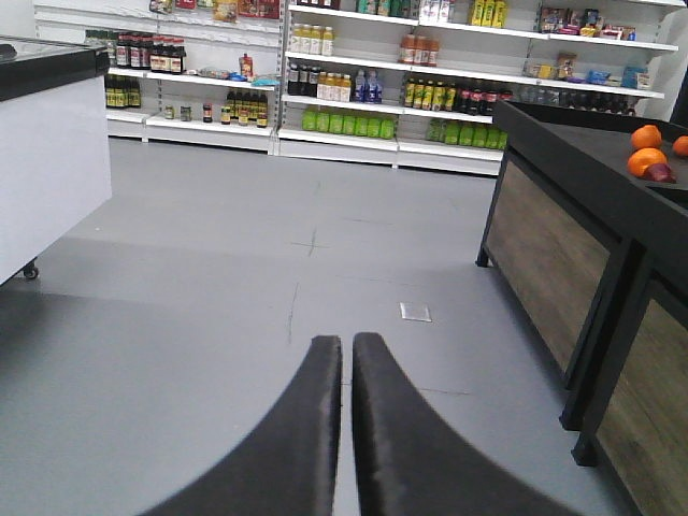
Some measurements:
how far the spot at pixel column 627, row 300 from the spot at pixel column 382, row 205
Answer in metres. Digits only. 1.95
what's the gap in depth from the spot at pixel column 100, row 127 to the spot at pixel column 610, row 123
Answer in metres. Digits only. 0.49
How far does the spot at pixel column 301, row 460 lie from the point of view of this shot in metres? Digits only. 0.07
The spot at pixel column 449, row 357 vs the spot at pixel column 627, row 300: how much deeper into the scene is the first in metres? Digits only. 0.47
